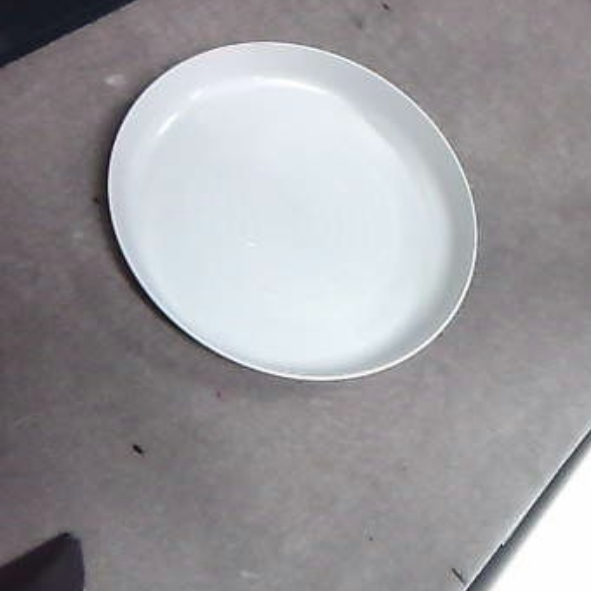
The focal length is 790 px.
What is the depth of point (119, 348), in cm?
36.0
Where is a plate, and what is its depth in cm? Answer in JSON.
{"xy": [294, 216], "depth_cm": 40.7}
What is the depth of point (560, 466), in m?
0.414
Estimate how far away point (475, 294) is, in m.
0.432
